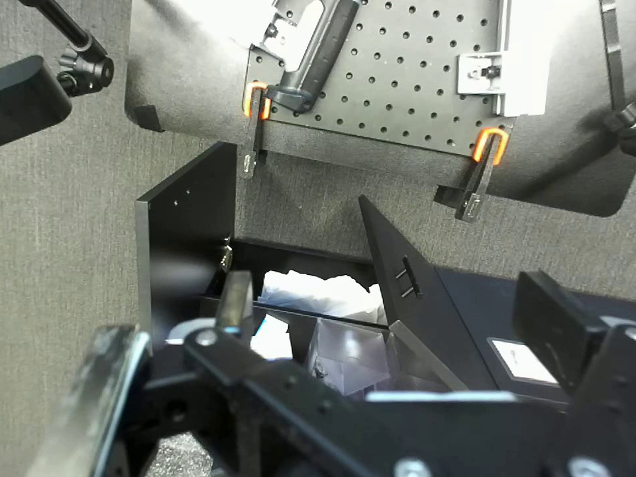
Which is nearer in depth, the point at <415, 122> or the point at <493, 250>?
point at <415, 122>

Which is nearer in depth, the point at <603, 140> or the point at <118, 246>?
point at <603, 140>

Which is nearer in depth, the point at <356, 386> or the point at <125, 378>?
point at <125, 378>

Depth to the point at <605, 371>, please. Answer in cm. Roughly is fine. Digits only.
10

